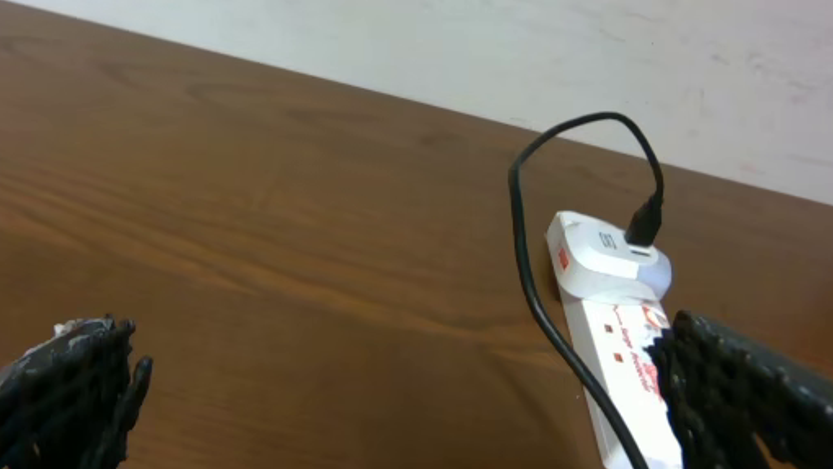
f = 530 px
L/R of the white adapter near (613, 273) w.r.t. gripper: right
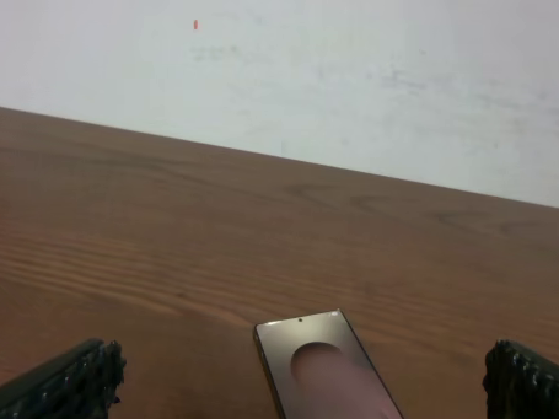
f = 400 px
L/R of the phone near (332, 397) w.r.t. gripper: right
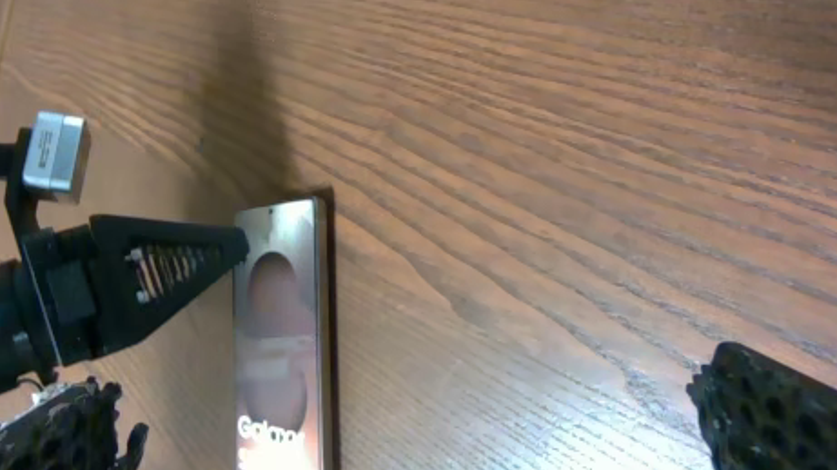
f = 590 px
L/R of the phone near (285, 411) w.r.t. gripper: left
